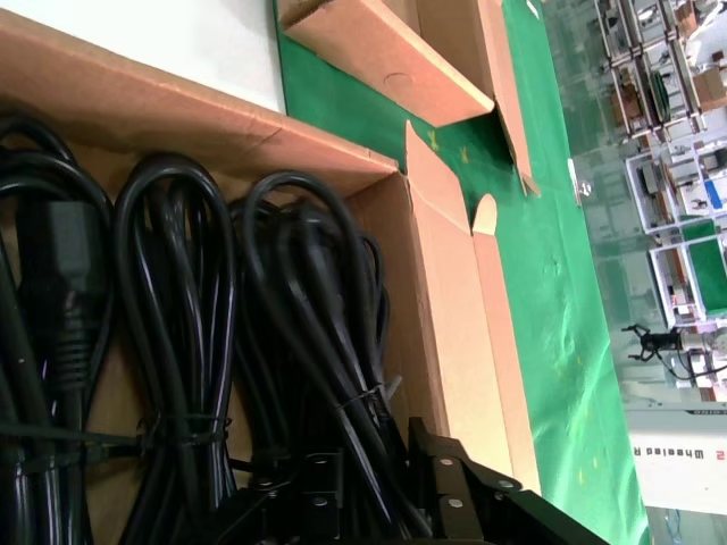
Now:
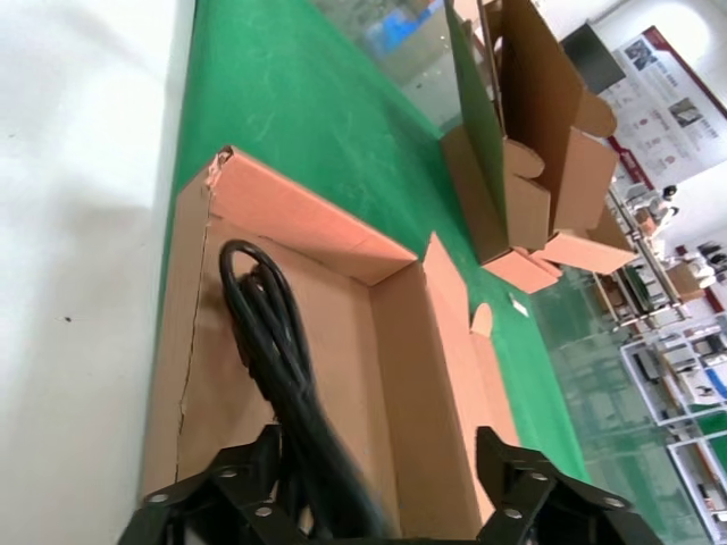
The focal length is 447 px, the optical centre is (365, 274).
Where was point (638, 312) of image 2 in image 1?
[653, 123]
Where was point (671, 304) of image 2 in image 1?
[689, 115]
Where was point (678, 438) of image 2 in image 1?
[661, 245]
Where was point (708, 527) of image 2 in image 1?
[667, 317]
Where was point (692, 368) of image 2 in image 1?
[693, 182]
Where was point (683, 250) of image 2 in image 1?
[719, 56]
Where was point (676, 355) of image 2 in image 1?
[680, 170]
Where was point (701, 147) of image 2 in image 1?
out of view
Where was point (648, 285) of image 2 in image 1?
[670, 96]
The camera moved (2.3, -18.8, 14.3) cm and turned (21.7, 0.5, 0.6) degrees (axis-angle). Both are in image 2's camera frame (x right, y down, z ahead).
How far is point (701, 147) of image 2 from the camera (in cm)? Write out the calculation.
Match in image 1: out of view, so can't triangulate
Estimated depth: about 522.5 cm
